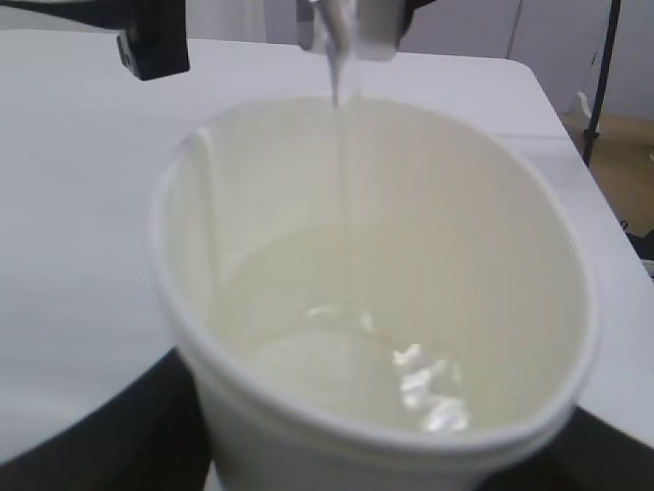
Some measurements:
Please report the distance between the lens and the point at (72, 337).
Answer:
About 21.9 centimeters from the camera.
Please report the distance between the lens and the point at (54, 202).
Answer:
About 29.3 centimeters from the camera.
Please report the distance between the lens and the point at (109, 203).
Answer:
About 29.4 centimeters from the camera.
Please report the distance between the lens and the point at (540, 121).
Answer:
About 39.3 centimeters from the camera.
